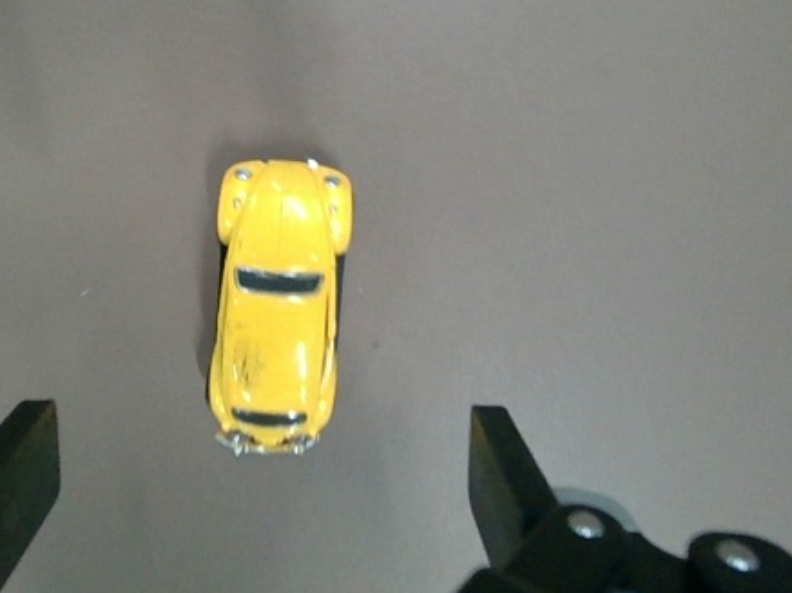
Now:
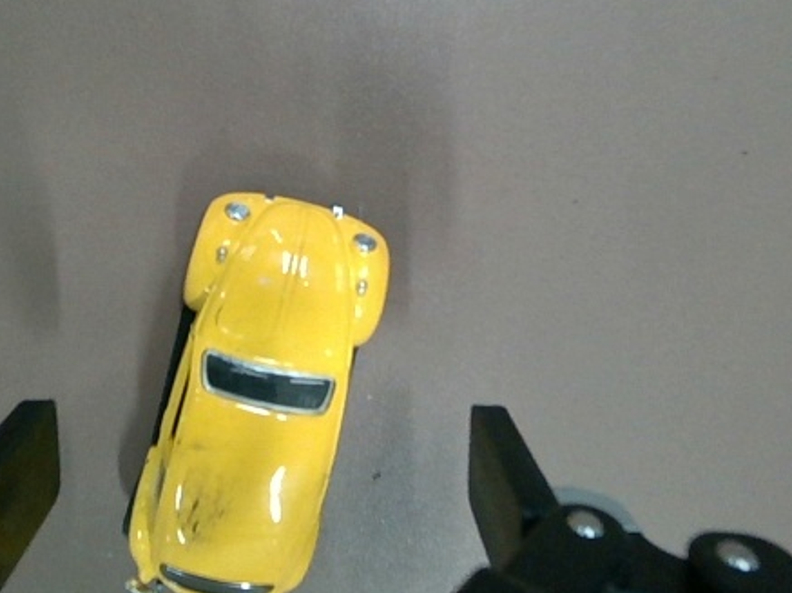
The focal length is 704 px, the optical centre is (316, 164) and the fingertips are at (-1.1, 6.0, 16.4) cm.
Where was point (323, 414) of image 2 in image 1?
[319, 295]
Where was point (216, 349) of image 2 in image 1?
[242, 264]
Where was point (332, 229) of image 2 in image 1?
[309, 175]
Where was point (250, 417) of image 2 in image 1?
[271, 303]
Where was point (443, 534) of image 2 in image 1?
[430, 380]
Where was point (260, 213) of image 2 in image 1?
[259, 172]
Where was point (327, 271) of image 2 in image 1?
[308, 203]
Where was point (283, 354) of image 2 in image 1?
[286, 261]
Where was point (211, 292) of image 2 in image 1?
[234, 229]
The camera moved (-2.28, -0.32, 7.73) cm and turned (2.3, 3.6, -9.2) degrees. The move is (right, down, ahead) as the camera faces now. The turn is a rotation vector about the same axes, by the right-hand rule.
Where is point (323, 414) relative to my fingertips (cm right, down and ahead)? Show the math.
In image 1: (319, 295)
Lens distortion: small
Without the rotation = (319, 295) rotated by (-2.3, -3.6, 9.2) degrees = (251, 320)
Parallax in y = 320 − 414 = -94 px
Pixels from centre = 320 − 164 = 156 px
Depth = (focal length × move down − pixels from centre × move ahead) ÷ parallax = (704 × (-0.32) − 156 × 7.73) ÷ (-94) = (-225.28 − 1205.88) ÷ (-94) = -1431.16 ÷ (-94) = 15.2 cm
Right of the camera = (x − centre x) × depth ÷ focal length = (323 − 316) × 15.2 ÷ 704 = 0.2 cm
Down from the camera = (y − centre y) × depth ÷ focal length = (414 − 164) × 15.2 ÷ 704 = 5.4 cm
From the fingertips = (right, down, depth) − fingertips = (0.2, 5.4, 15.2) − (-1.1, 6.0, 16.4) = (1.3, -0.6, -1.2) cm
Between the fingers? yes
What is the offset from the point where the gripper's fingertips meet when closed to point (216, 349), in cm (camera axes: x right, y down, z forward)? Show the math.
In image 1: (242, 264)
Lens distortion: small
Without the rotation = (242, 264) rotated by (-2.3, -3.6, 9.2) degrees = (179, 277)
Parallax in y = 277 − 349 = -72 px
Pixels from centre = 277 − 164 = 113 px
Depth = (focal length × move down − pixels from centre × move ahead) ÷ parallax = (704 × (-0.32) − 113 × 7.73) ÷ (-72) = (-225.28 − 873.49) ÷ (-72) = -1098.77 ÷ (-72) = 15.3 cm
Right of the camera = (x − centre x) × depth ÷ focal length = (216 − 316) × 15.3 ÷ 704 = -2.2 cm
Down from the camera = (y − centre y) × depth ÷ focal length = (349 − 164) × 15.3 ÷ 704 = 4.0 cm
From the fingertips = (right, down, depth) − fingertips = (-2.2, 4.0, 15.3) − (-1.1, 6.0, 16.4) = (-1.1, -2.0, -1.1) cm
Between the fingers? no
